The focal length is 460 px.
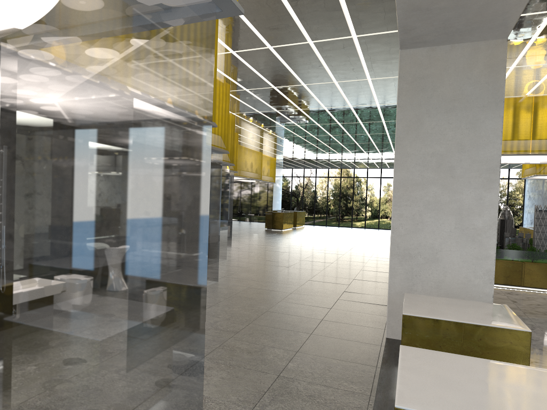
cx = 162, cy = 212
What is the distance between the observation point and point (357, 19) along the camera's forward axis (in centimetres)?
840

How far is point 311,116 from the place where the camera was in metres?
18.1

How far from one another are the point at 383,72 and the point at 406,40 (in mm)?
4150

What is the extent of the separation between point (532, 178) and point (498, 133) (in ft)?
73.0

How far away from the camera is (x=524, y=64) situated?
35.2 feet

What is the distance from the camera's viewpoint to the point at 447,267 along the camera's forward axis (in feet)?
26.6

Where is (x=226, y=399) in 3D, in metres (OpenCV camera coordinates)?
(0.80, 2.35, 5.73)

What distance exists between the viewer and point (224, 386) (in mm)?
6115

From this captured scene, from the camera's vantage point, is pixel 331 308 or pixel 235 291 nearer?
pixel 331 308

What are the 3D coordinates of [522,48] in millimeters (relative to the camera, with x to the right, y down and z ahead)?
(7608, -3455, 9620)

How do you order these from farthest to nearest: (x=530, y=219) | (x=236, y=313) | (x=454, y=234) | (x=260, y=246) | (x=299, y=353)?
(x=530, y=219), (x=260, y=246), (x=236, y=313), (x=454, y=234), (x=299, y=353)

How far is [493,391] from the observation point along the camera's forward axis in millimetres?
3389

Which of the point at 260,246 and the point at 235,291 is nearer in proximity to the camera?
the point at 235,291

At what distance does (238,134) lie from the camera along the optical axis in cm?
2409

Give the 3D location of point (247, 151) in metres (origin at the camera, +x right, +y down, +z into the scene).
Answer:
(5.54, -3.93, 29.85)

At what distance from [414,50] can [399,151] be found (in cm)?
184

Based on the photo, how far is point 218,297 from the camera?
11605 millimetres

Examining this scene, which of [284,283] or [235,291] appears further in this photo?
[284,283]

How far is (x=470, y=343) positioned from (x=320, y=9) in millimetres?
5813

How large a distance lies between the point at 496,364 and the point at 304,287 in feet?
30.9

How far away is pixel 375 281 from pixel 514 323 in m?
9.77

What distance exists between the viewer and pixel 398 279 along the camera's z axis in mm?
8480

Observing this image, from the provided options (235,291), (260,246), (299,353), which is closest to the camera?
(299,353)
